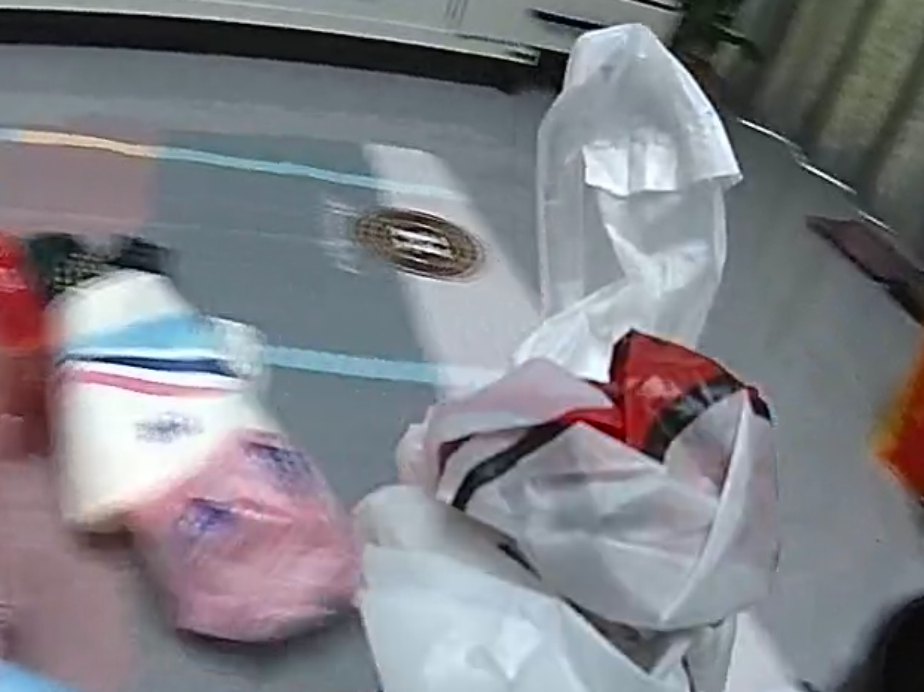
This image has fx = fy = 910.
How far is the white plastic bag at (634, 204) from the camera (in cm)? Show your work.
Physical size ≈ 3.0 cm
Edges: (539, 195), (724, 213)
Size in pixels = sqrt((724 - 539)^2 + (213 - 195)^2) = 186 px
Distance = focal length * physical size / size in pixels = 910 * 3.0 / 186 = 14.7 cm
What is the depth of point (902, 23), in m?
2.285
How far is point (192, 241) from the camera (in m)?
0.484
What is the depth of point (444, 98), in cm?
201.4
